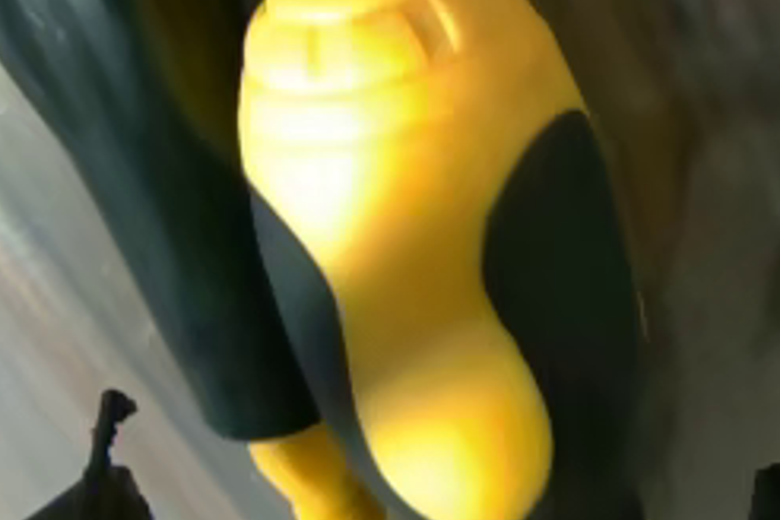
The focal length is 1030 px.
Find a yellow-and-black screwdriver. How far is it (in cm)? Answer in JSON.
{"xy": [423, 156], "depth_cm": 7.5}
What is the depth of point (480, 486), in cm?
8.4
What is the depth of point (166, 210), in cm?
9.0
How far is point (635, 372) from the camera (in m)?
0.091
